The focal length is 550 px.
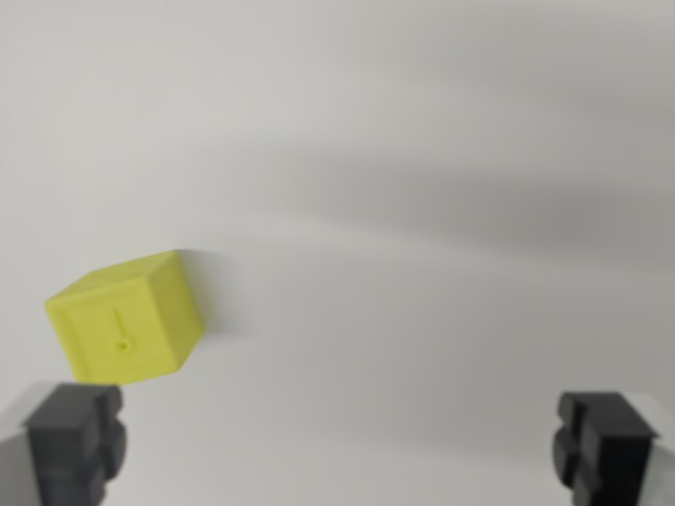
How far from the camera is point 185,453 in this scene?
1.162ft

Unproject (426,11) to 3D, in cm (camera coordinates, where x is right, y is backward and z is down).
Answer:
(4.7, -29.1, -12.7)

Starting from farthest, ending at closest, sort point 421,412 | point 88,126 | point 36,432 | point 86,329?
point 421,412 > point 88,126 > point 86,329 > point 36,432

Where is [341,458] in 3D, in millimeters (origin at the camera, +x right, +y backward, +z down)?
(3, -357, 133)

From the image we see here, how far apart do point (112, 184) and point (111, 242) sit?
0.109 feet

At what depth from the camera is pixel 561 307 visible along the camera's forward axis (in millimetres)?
334

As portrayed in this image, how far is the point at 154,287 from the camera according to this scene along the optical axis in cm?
28.0

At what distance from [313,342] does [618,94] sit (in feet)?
0.73

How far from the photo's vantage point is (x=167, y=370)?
0.929 feet

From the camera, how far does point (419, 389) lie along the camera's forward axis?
34.6cm

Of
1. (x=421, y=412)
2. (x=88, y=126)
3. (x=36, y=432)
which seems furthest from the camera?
(x=421, y=412)

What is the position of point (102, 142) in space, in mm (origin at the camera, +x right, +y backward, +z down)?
(-128, -305, -61)

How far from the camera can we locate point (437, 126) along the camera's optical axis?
12.04 inches

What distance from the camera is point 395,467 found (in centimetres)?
36.0

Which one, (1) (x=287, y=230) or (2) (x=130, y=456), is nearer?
(1) (x=287, y=230)

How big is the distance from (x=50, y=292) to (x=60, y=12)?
6.04 inches

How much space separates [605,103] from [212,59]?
0.21m

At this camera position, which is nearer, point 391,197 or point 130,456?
point 391,197

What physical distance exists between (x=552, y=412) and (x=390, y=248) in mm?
152

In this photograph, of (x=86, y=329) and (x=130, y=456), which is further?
(x=130, y=456)

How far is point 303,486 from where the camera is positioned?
0.36 meters

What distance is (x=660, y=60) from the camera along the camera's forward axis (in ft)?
0.98

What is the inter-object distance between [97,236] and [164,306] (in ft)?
0.22
